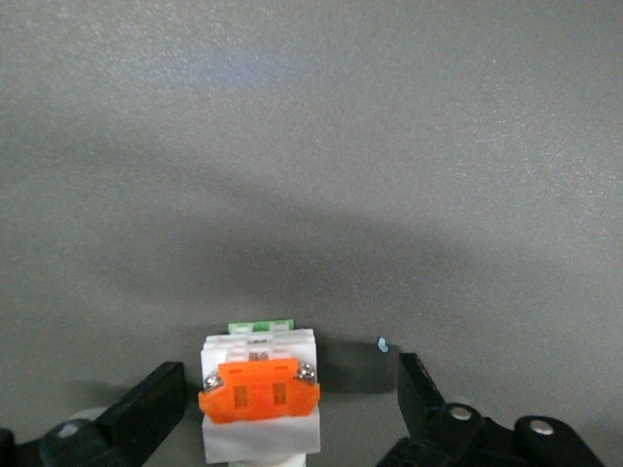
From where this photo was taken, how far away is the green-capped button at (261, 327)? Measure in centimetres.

The camera sees the green-capped button at (261, 327) at a depth of 14.3 centimetres.

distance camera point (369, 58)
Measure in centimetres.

The camera sees point (369, 58) at a depth of 12.7 centimetres.

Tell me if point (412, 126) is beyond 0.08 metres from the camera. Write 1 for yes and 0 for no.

1

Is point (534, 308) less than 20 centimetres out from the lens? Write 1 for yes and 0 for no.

1

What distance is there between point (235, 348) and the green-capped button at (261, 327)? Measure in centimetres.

The direct distance between point (235, 348) and the green-capped button at (261, 327) works out to 1.7 centimetres.

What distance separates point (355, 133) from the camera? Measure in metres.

Measured from the camera, point (355, 133) is 0.132 metres away.

